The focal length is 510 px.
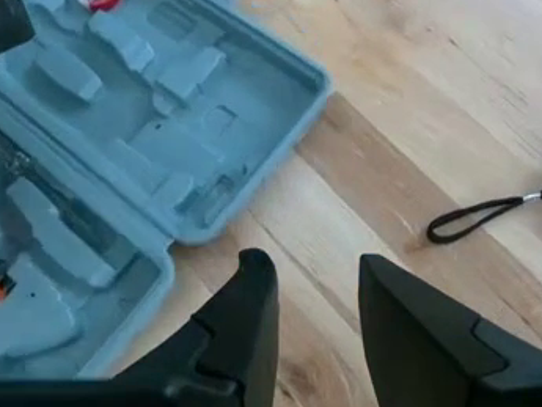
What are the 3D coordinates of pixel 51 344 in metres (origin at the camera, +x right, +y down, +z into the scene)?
(-0.115, 0.074, 0.269)

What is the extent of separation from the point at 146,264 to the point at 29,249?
2.65 inches

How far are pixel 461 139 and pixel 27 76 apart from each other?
26.6cm

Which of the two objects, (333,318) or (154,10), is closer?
(333,318)

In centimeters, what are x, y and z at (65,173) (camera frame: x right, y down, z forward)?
(-11.5, -1.7, 28.6)

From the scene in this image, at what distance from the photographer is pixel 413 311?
0.251ft

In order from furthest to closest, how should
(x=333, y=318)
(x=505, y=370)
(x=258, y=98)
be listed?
(x=258, y=98)
(x=333, y=318)
(x=505, y=370)

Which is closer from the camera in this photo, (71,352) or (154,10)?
(71,352)

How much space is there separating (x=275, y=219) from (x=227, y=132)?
2.25 inches

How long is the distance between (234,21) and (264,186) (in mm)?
103

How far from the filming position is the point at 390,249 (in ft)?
0.891

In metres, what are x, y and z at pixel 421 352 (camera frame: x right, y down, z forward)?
(0.021, 0.021, 0.072)

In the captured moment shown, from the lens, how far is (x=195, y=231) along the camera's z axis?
268mm

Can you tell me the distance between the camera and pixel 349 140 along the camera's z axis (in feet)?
0.960

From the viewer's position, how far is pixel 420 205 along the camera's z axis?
0.908 ft

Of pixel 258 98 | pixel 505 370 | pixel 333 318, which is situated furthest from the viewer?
pixel 258 98

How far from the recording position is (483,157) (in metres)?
0.281

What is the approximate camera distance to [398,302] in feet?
0.265

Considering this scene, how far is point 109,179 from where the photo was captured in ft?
0.924

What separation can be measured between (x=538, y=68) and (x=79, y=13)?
0.287 metres

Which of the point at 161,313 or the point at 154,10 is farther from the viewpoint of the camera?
the point at 154,10

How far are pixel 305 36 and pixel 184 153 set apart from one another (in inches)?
4.21

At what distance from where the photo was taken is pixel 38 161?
11.52 inches
